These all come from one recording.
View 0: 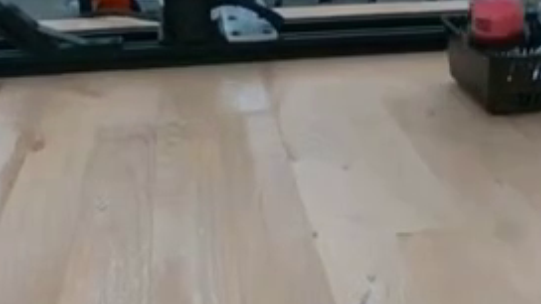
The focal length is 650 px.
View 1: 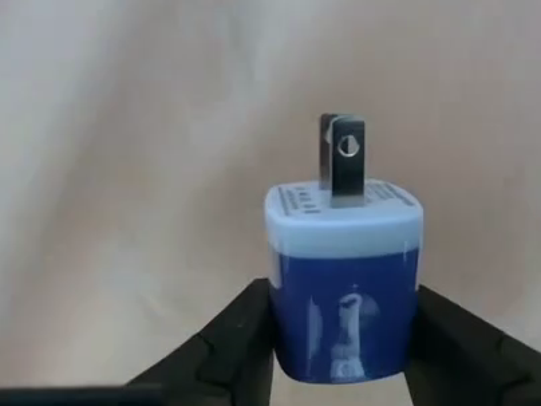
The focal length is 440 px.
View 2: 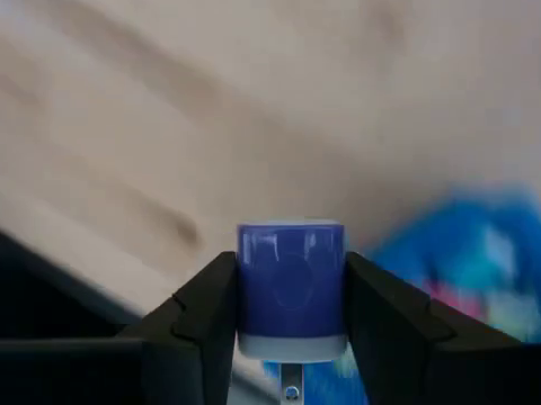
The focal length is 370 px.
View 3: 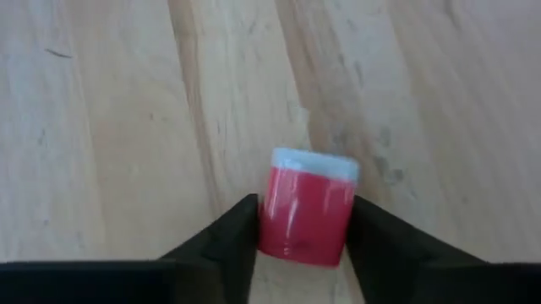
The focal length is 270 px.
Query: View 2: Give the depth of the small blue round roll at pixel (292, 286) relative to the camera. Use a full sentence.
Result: Seen from the camera, the small blue round roll at pixel (292, 286) lies at a depth of 8.6 centimetres.
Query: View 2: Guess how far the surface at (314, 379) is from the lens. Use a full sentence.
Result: Relative to the camera, the surface at (314, 379) sits at a depth of 21.1 centimetres.
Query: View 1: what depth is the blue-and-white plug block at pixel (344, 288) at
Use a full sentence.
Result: Relative to the camera, the blue-and-white plug block at pixel (344, 288) sits at a depth of 7.9 centimetres.
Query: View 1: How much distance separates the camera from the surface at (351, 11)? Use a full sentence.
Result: The camera is separated from the surface at (351, 11) by 10.4 centimetres.
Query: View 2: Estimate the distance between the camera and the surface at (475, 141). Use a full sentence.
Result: Measured from the camera, the surface at (475, 141) is 20.4 centimetres away.
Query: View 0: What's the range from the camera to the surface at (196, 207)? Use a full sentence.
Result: Looking through the camera, the surface at (196, 207) is about 40.8 centimetres away.
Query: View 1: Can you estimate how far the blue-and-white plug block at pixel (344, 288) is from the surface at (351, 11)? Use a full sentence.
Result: Taking depth into account, the surface at (351, 11) and the blue-and-white plug block at pixel (344, 288) are 6.7 centimetres apart.
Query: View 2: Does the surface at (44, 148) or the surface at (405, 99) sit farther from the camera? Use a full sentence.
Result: Of the surface at (44, 148) and the surface at (405, 99), the more remote from the camera is the surface at (44, 148).
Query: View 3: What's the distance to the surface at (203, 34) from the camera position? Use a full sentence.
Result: The surface at (203, 34) sits 11.7 centimetres from the camera.
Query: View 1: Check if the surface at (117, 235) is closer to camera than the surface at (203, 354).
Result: Nope.
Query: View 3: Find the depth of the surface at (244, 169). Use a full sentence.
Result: Relative to the camera, the surface at (244, 169) sits at a depth of 11.1 centimetres.
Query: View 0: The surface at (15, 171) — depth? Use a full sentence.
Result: From the look of it, the surface at (15, 171) is 45.8 centimetres from the camera.
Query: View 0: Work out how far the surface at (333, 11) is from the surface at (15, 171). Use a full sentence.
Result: From the surface at (333, 11) to the surface at (15, 171) it is 42.5 centimetres.
